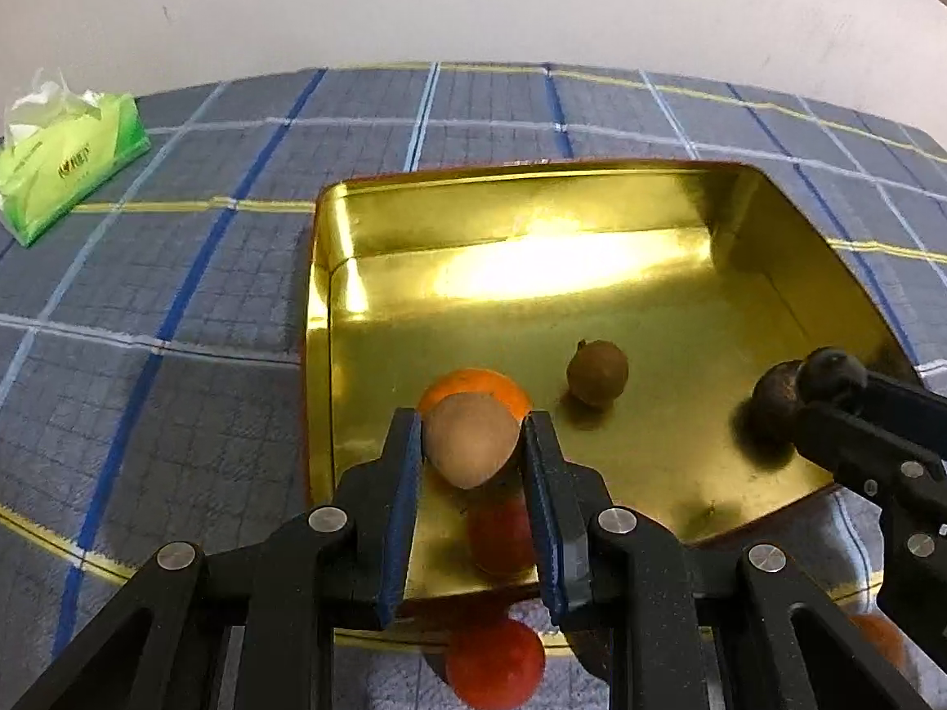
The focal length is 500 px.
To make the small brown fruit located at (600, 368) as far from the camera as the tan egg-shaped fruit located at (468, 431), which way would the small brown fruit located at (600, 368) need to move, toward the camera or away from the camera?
toward the camera

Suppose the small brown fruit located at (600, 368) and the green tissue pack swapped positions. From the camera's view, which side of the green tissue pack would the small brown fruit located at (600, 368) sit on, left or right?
left

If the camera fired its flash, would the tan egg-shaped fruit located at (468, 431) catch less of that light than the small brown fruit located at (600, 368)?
no

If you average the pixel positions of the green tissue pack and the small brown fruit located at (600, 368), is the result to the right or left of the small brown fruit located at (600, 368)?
left

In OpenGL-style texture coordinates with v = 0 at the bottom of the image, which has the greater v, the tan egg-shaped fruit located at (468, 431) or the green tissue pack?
the green tissue pack

